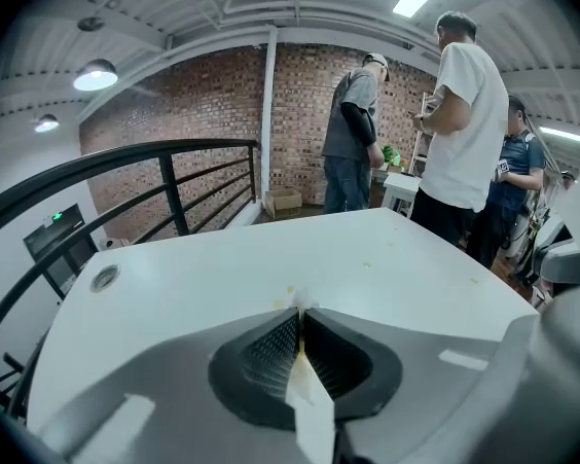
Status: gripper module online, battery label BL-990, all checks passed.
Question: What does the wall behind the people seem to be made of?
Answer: Reddish-brown brick

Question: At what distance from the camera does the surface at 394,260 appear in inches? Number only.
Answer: 9.4

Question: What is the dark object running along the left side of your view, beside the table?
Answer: It is a black railing with several horizontal bars.

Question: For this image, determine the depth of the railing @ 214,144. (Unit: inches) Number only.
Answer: 41.1

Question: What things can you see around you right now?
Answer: I can see a white table, a black railing, a brick wall, a cardboard box, hanging lamps and a few people.

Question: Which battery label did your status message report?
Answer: BL-990

